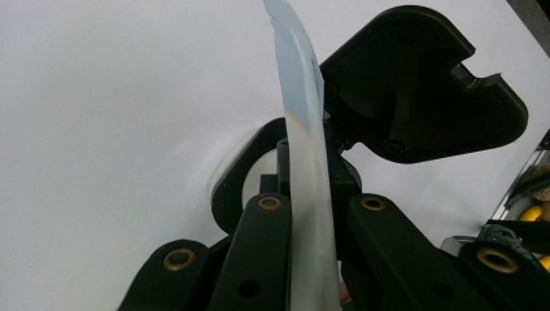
**Between the point at (x=40, y=39) and the point at (x=367, y=16), what's closest to the camera?**
point at (x=40, y=39)

**I need to know which of the point at (x=314, y=100) and the point at (x=195, y=20) is farther from the camera.**
point at (x=195, y=20)

**quick check: the point at (x=497, y=135) or the point at (x=535, y=141) closer to cam?**
point at (x=497, y=135)

**Is the gap between the camera and the point at (x=95, y=297) smaller than 0.09 meters?**
Nope

**How long would a straight line from the point at (x=195, y=20) to the point at (x=367, y=16) be (m)?**
0.159

**Say how far the point at (x=40, y=39) is from the point at (x=314, y=100). Measure in m.**
0.216

